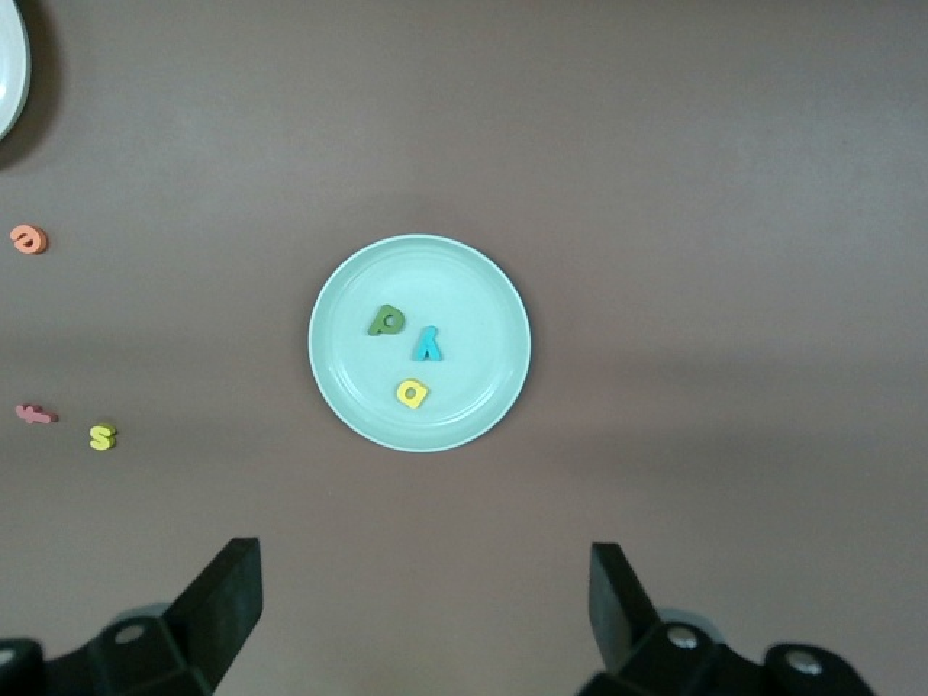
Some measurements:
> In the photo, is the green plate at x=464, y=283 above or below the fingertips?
In the photo, the green plate at x=464, y=283 is above the fingertips.
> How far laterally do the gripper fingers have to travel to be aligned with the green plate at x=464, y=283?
Right by 1 centimeter.
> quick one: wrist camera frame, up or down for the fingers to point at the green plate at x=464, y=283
Up.
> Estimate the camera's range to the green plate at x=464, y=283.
~51 centimeters.
